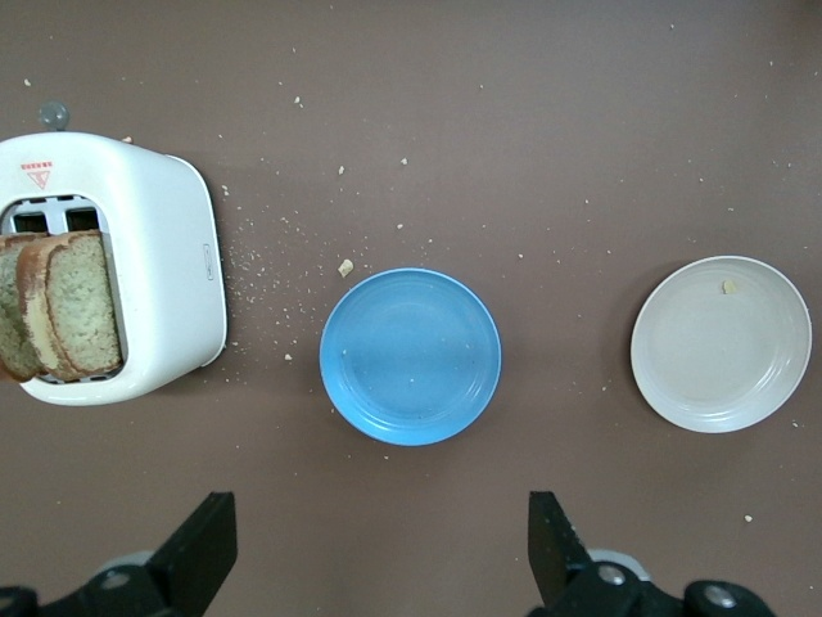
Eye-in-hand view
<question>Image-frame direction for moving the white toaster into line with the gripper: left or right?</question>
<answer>right</answer>
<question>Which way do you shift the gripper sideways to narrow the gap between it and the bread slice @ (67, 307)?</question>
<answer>left</answer>
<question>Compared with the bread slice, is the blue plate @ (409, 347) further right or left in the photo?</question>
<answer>right</answer>
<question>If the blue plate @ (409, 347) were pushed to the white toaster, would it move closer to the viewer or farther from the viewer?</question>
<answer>closer</answer>
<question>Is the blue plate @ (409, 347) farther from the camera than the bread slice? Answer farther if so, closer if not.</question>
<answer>farther</answer>
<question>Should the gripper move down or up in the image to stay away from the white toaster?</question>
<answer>down</answer>
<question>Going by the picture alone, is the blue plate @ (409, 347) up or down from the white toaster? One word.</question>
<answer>down</answer>
